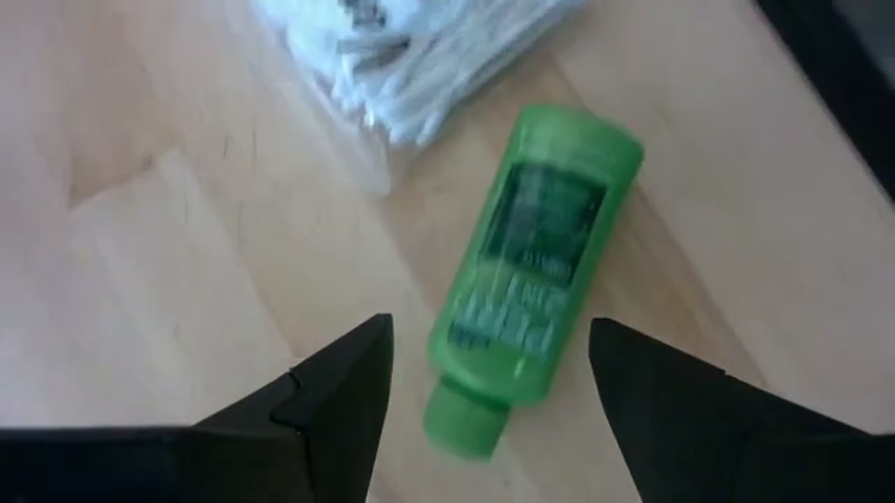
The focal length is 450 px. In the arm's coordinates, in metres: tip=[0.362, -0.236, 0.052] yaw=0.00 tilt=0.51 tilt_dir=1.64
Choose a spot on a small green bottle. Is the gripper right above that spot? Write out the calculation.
Small green bottle: pixel (532, 266)
Where the gripper would land: (491, 334)
Gap right in the image ≈ 0.011 m
Gap up in the image ≈ 0.017 m
Image right, in the arm's axes = (cos(yaw), sin(yaw)) = (cos(0.00), sin(0.00)) = (1.000, 0.000)
Image up, in the arm's axes = (-sin(yaw), cos(yaw)) = (0.000, 1.000)
Move = gap right × image right + gap up × image up = 0.011 × (1.000, 0.000) + 0.017 × (0.000, 1.000) = (0.011, 0.017) m
Goal = tip + move = (0.362, -0.236) + (0.011, 0.017) = (0.373, -0.219) m
Length of the move = √(0.011² + 0.017²) = 0.02025 m
Lined up (within 0.02 m)? 0.02025 ≥ 0.02, so no
